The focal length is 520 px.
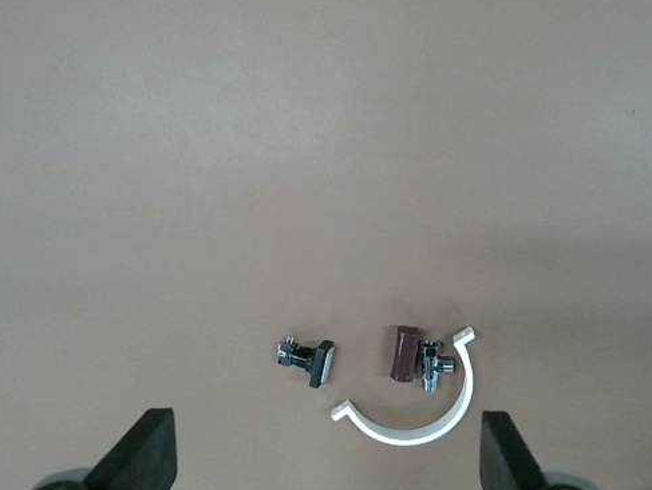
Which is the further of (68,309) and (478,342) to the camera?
(68,309)

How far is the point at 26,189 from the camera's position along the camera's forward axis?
0.65 m

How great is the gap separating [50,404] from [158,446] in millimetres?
651

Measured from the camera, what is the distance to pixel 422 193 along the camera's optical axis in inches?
23.41

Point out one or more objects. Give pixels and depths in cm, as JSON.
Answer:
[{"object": "white C-shaped clip", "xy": [421, 435], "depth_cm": 62.2}]

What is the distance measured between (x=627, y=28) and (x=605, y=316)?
324 millimetres

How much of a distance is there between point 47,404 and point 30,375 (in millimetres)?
44

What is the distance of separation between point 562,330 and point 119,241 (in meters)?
0.54

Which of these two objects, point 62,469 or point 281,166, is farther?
point 62,469

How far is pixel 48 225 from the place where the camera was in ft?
2.16

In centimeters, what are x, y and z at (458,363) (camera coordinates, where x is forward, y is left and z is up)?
(61.8, -16.1, -14.3)

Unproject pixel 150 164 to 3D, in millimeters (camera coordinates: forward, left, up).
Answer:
(629, 207, 96)

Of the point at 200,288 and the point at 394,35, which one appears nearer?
the point at 394,35

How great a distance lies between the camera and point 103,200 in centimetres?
64.3

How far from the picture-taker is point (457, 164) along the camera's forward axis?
0.58 metres

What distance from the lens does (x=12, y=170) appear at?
651 mm

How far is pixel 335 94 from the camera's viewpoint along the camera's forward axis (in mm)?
590

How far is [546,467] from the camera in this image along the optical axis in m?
0.62
